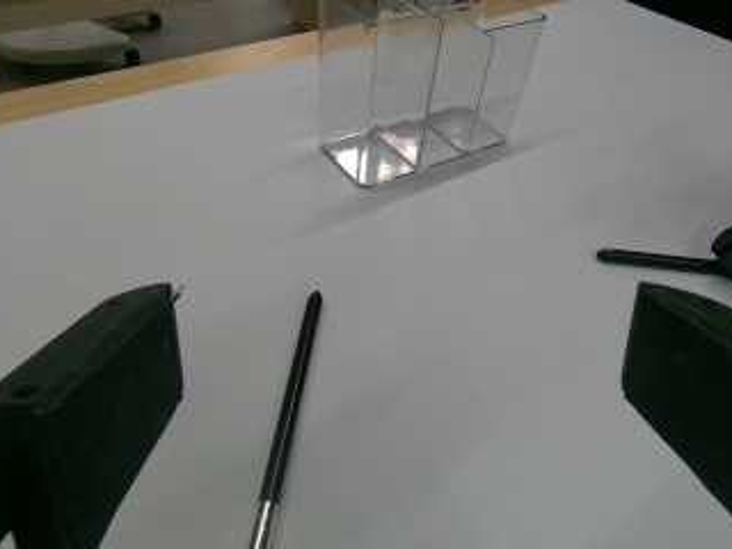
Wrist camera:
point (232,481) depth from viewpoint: 18 centimetres
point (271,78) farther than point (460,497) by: 22 centimetres
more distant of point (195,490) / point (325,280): point (325,280)
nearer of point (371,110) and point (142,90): point (371,110)
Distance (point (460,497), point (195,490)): 10 centimetres
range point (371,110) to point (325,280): 10 centimetres
